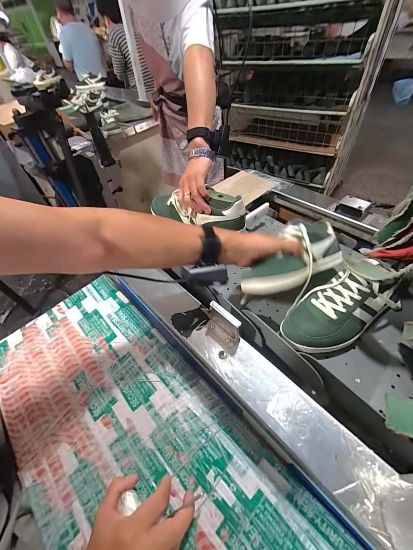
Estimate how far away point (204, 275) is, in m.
0.41
